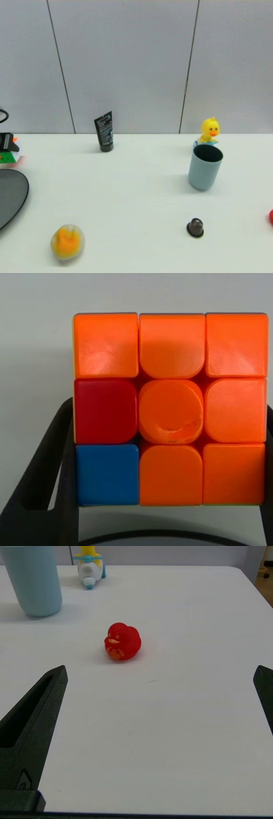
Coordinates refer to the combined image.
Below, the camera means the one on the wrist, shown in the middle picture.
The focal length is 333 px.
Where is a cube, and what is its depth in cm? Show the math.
Location: (170, 409)
Edges: (138, 411), (203, 411)
Size in pixels = 203 - 138 = 65 px
True size ≈ 2.0 cm
Depth = focal length * true size / size in pixels = 333 * 2.0 / 65 = 10.2 cm
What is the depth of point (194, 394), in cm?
10.1
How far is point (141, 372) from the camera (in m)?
0.104
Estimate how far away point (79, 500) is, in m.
0.105
